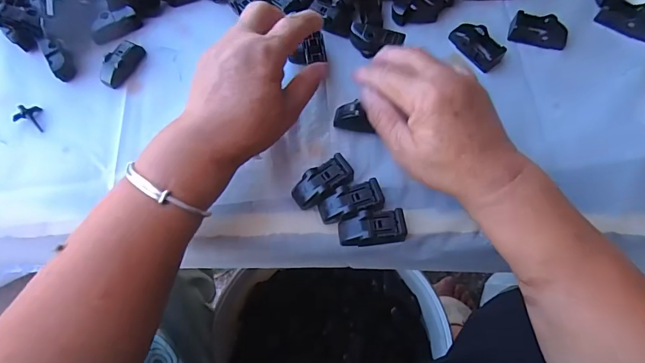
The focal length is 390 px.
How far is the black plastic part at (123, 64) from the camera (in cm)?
35.6
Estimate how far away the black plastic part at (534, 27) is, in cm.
35.7
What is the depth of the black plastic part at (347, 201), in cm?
30.7
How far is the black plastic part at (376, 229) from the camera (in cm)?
29.8
